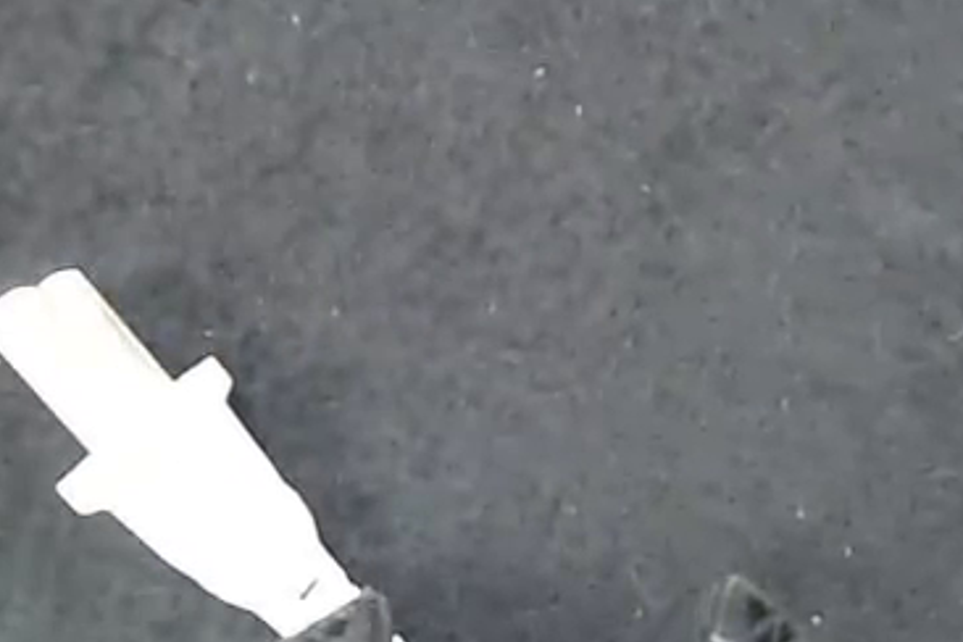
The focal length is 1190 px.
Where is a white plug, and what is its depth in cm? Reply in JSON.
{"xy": [169, 467], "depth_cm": 12.2}
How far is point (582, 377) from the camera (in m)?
0.132
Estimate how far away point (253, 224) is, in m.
0.128
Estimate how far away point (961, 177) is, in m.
0.135
